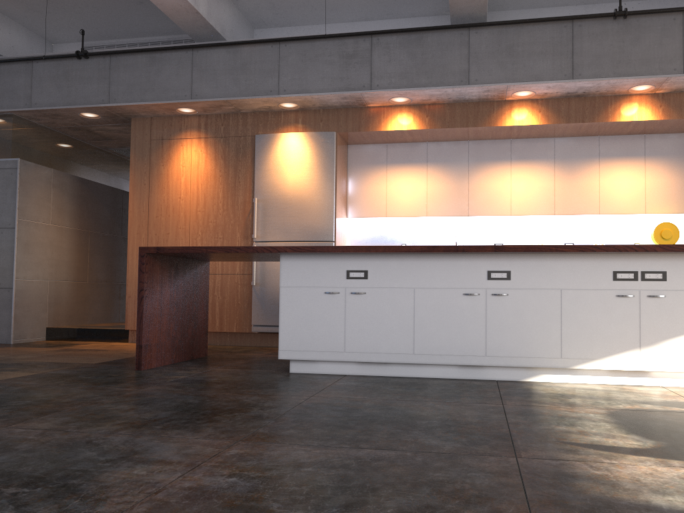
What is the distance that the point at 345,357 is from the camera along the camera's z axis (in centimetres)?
441

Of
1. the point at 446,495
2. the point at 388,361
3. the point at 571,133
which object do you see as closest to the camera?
the point at 446,495

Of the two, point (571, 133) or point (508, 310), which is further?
point (571, 133)

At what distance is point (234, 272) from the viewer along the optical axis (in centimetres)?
683

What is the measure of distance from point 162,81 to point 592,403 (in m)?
5.57

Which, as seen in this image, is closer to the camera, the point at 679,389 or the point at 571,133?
the point at 679,389

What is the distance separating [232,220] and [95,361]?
236 cm

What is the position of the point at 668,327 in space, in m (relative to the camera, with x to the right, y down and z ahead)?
(2.05, 0.40, 4.02)

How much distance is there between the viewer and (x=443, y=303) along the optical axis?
4298 mm

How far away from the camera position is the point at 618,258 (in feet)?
13.4

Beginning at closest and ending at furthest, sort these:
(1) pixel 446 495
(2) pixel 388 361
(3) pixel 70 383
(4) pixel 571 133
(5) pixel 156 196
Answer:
1. (1) pixel 446 495
2. (3) pixel 70 383
3. (2) pixel 388 361
4. (4) pixel 571 133
5. (5) pixel 156 196

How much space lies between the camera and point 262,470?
201 cm

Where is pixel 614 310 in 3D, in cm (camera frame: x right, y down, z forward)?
(171, 29, 408)

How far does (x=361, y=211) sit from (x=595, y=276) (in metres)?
3.55

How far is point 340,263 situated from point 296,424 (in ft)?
6.17

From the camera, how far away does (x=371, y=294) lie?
14.4 ft

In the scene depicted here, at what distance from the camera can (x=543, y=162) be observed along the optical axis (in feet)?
22.3

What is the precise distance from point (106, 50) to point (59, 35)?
1.62 meters

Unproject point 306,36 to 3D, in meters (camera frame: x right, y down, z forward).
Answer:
(-0.63, -2.43, 6.18)

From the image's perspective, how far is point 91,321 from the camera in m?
8.17

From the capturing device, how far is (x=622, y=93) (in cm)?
610

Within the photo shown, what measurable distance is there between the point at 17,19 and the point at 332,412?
710 cm

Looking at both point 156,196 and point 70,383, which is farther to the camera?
point 156,196
